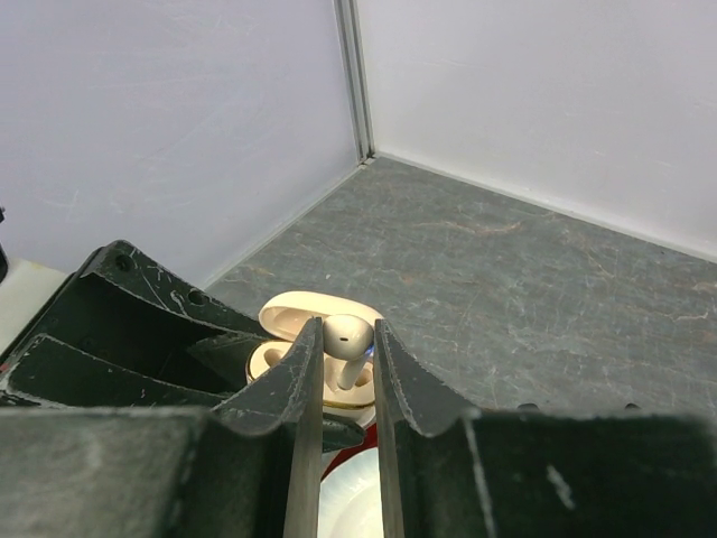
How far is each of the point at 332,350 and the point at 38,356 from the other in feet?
0.324

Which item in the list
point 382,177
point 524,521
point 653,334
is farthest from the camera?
point 382,177

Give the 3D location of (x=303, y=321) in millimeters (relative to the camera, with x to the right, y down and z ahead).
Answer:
(-21, 20, 171)

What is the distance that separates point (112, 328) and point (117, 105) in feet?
1.684

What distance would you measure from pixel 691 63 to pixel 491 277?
1.169 feet

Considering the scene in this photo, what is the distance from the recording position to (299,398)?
84 mm

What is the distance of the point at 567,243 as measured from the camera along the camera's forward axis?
0.679m

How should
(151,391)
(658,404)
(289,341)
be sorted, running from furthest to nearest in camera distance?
(658,404) > (289,341) > (151,391)

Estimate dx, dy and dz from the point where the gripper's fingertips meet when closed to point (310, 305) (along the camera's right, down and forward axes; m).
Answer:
(-0.015, -0.007, 0.019)

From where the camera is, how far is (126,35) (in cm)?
55.1

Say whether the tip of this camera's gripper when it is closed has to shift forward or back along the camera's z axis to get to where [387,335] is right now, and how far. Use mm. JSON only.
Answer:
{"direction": "back", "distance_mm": 23}

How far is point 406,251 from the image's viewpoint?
71.5cm

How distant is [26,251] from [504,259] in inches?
26.24

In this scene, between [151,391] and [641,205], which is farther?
[641,205]

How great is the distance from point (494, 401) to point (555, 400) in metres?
0.068

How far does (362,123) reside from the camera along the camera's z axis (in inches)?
36.73

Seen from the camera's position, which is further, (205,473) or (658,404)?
(658,404)

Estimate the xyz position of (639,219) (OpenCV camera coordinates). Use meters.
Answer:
(0.442, -0.079, 0.678)

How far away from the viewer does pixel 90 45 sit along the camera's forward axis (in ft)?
1.729

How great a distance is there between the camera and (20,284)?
0.172 meters

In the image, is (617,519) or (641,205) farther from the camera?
(641,205)

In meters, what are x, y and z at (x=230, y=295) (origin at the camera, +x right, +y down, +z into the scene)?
(-0.202, 0.041, 0.702)

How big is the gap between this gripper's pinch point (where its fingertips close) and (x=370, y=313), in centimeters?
2.2

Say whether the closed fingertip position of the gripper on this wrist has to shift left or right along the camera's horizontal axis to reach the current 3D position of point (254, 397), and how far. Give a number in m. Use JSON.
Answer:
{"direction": "left", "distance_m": 0.018}

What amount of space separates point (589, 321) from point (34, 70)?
2.439ft

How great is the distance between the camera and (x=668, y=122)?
579 mm

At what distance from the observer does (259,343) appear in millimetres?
183
